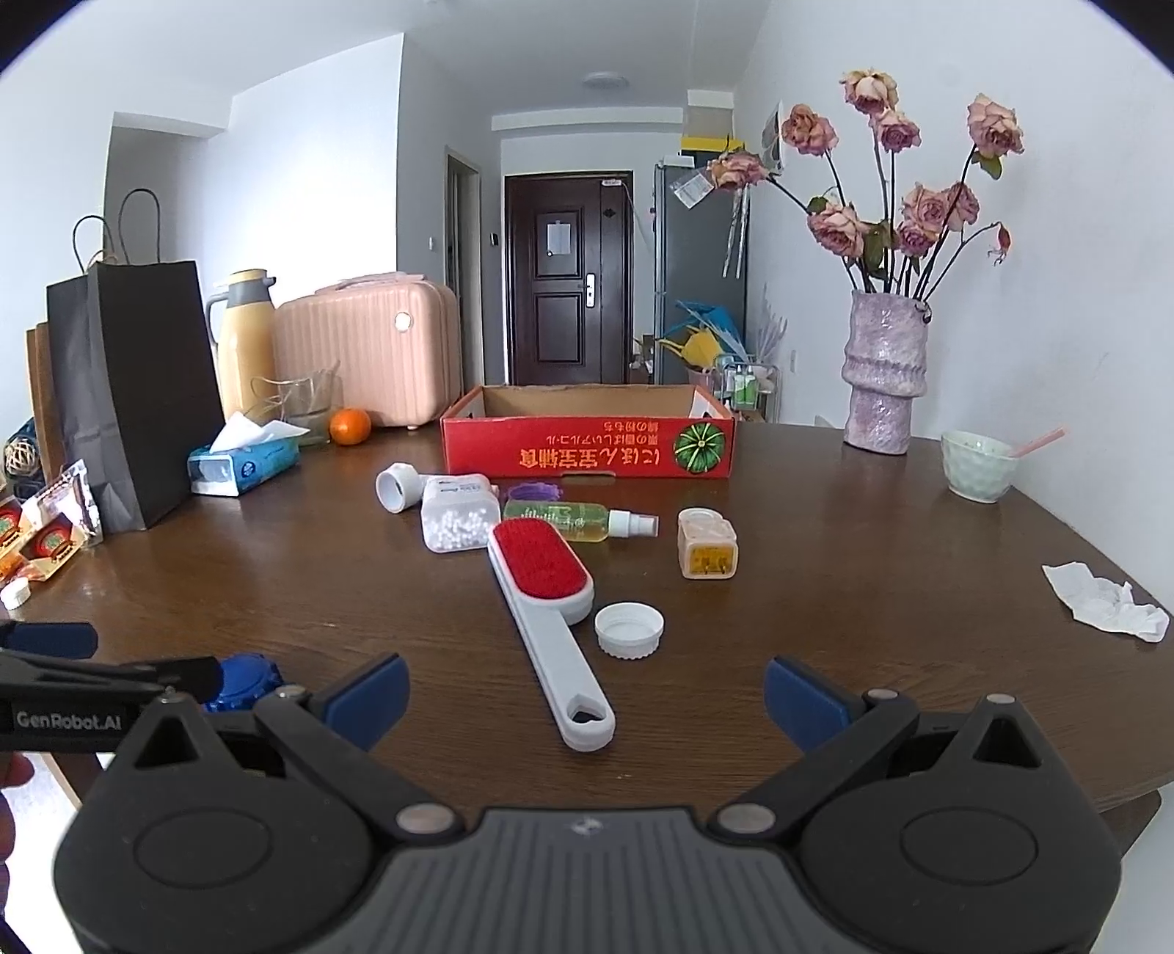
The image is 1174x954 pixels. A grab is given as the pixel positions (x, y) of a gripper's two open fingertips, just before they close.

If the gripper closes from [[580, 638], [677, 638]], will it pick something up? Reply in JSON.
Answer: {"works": true}

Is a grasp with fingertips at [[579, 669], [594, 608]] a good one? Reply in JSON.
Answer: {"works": false, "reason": "slips"}

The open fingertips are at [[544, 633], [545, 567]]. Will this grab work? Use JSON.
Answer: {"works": false, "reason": "too_narrow"}

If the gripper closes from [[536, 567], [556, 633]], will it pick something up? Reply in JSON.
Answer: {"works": false, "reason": "too_narrow"}

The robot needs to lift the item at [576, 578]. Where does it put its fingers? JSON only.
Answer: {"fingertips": [[481, 587], [605, 596]]}

